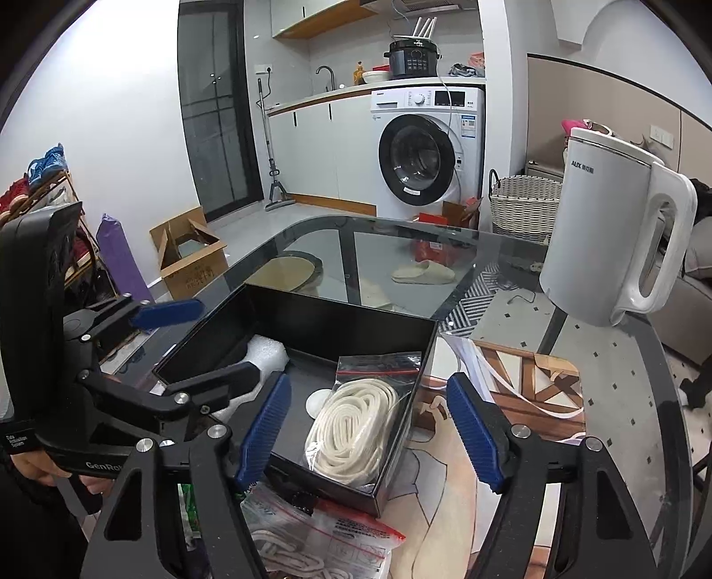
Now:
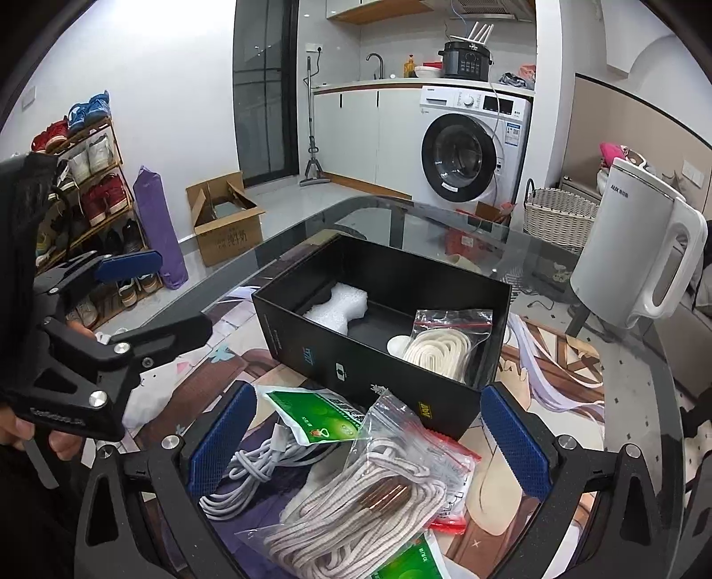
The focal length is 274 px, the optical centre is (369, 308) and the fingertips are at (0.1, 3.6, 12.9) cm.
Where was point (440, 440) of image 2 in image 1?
[353, 520]
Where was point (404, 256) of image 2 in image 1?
[316, 302]
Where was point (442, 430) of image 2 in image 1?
[357, 507]
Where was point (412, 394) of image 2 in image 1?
[306, 482]
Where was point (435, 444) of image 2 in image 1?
[345, 526]
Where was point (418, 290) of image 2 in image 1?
[347, 331]
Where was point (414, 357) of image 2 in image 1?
[326, 421]
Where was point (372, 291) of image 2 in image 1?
[293, 338]
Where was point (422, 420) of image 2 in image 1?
[331, 498]
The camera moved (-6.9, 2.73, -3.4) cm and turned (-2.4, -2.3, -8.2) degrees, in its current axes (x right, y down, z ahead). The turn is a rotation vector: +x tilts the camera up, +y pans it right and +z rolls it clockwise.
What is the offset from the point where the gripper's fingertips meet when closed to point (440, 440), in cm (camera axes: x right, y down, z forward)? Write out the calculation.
Same point in image 1: (353, 520)
Lens distortion: too large to triangulate
Depth ≈ 16.4 cm
Right of the camera ≈ 4.8 cm
Down from the camera ≈ 8.9 cm
From the fingertips = (right, down, depth) - fingertips = (4.8, 8.9, 16.4) - (0.1, 3.6, 12.9) = (4.7, 5.3, 3.5) cm
Would the fingertips close on that exact spot? no
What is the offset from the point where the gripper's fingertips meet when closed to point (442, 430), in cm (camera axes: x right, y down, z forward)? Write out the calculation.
Same point in image 1: (357, 507)
Lens distortion: too large to triangulate
Depth ≈ 16.9 cm
Right of the camera ≈ 5.0 cm
Down from the camera ≈ 8.3 cm
From the fingertips = (right, down, depth) - fingertips = (5.0, 8.3, 16.9) - (0.1, 3.6, 12.9) = (4.9, 4.7, 4.0) cm
Would the fingertips close on that exact spot? no
